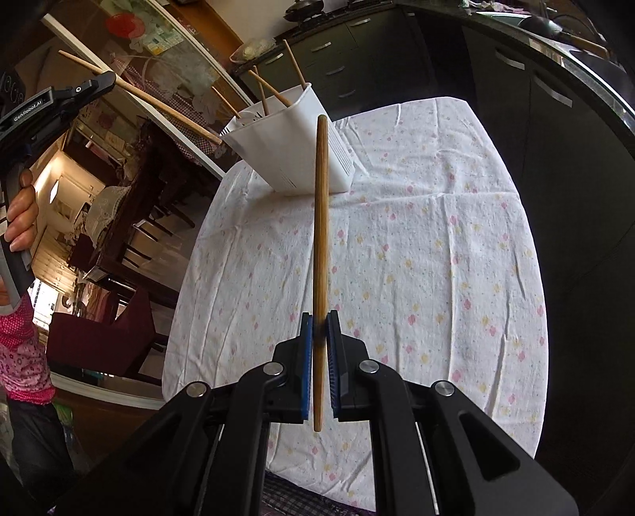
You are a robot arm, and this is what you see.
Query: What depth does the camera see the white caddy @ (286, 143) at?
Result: Approximately 27.6 cm
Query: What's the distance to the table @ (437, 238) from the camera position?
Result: Approximately 25.0 cm
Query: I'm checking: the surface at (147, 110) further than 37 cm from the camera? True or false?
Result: True
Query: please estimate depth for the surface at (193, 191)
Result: Approximately 251.2 cm
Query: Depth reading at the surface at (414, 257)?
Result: Approximately 25.5 cm
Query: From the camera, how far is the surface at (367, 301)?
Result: Approximately 26.1 cm
